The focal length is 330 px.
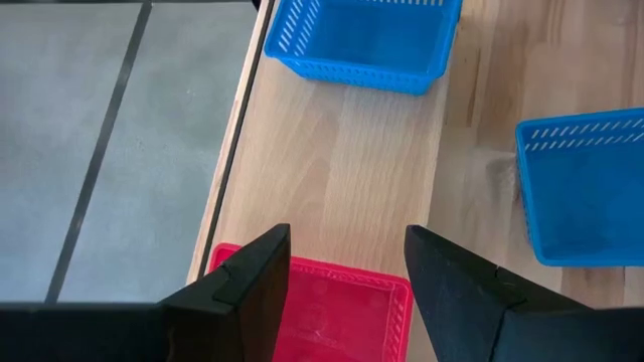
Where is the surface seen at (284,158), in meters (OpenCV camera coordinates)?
(-0.040, -0.025, 0.322)

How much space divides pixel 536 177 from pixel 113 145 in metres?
1.69

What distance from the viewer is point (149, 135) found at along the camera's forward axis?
4.785 feet

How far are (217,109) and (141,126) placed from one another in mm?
395

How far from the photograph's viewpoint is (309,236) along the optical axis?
29.9 centimetres

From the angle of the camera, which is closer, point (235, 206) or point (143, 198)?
point (235, 206)

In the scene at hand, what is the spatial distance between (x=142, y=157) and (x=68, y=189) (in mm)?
424

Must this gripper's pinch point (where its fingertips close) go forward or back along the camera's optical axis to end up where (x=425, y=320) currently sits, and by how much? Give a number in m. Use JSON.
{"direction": "back", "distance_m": 0.018}

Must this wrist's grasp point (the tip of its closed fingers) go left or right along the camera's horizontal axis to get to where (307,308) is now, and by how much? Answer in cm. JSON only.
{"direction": "left", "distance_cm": 2.5}

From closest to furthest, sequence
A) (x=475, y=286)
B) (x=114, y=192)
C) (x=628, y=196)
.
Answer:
(x=475, y=286) < (x=628, y=196) < (x=114, y=192)

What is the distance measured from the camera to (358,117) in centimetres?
31.1

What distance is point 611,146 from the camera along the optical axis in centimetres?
28.6

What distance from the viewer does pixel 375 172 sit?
0.970 ft

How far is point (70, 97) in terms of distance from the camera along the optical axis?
164.1 centimetres

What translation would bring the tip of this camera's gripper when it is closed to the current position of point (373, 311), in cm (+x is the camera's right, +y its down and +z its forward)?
(3.1, 8.8, 16.3)

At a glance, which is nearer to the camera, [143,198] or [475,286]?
[475,286]

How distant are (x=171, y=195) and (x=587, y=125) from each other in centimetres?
139.9

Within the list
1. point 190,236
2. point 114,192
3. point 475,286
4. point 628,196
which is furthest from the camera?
point 114,192

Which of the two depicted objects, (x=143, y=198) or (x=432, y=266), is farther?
(x=143, y=198)

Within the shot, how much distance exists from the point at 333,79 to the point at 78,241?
161.7 cm

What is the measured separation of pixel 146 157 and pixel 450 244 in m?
1.59

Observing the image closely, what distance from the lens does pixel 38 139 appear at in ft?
5.38

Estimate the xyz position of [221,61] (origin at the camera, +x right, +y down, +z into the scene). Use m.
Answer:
(-0.455, -0.543, 1.439)

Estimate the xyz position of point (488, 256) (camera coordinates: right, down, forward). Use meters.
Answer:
(0.150, 0.066, 0.296)

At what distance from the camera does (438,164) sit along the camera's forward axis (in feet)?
1.06

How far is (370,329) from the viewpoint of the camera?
0.890 feet

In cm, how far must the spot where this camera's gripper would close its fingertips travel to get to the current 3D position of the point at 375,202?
18.4
